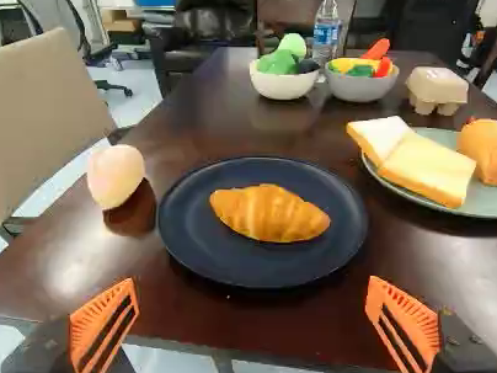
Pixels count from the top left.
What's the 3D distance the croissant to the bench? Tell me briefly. roughly 24.8 cm
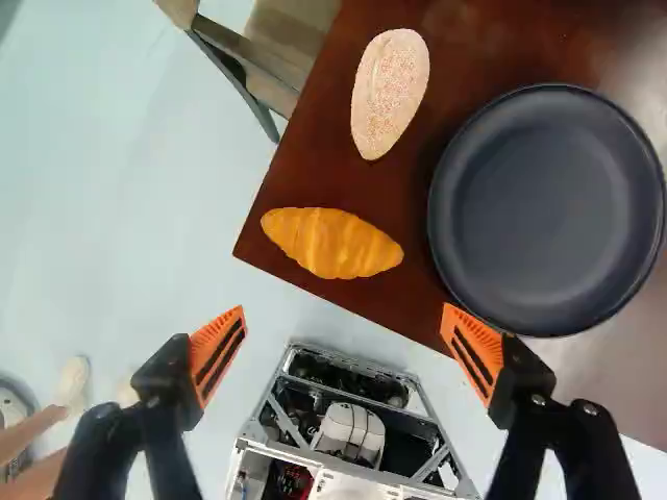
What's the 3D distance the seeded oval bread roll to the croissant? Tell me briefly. roughly 13.1 cm
